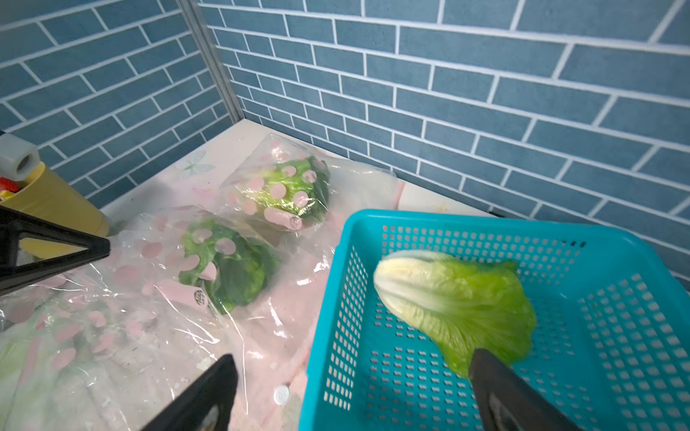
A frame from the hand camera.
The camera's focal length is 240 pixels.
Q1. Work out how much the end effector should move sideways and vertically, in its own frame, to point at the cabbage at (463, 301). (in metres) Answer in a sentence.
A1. The sideways and vertical offset from the gripper's axis to the cabbage at (463, 301) is 0.126 metres right and 0.105 metres down.

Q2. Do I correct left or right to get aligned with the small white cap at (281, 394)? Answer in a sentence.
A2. Relative to my fingers, the small white cap at (281, 394) is on my left.

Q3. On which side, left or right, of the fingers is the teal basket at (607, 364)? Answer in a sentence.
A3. Relative to my fingers, the teal basket at (607, 364) is on my right.

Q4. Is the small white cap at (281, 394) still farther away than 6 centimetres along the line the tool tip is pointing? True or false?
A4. true

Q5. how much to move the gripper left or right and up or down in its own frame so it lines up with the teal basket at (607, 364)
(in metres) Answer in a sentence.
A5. Aligning the claw with the teal basket at (607, 364) in the gripper's frame takes 0.299 metres right and 0.174 metres down.

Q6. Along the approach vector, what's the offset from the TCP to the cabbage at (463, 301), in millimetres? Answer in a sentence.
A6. For the fingertips to be even with the cabbage at (463, 301), the arm must advance 144 millimetres.

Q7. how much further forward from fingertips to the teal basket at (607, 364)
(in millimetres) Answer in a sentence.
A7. The approach-axis offset between the TCP and the teal basket at (607, 364) is 123 millimetres.

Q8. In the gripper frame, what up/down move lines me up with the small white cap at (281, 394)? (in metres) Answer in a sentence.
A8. In the gripper frame, the vertical correction needed to align with the small white cap at (281, 394) is 0.232 metres down.

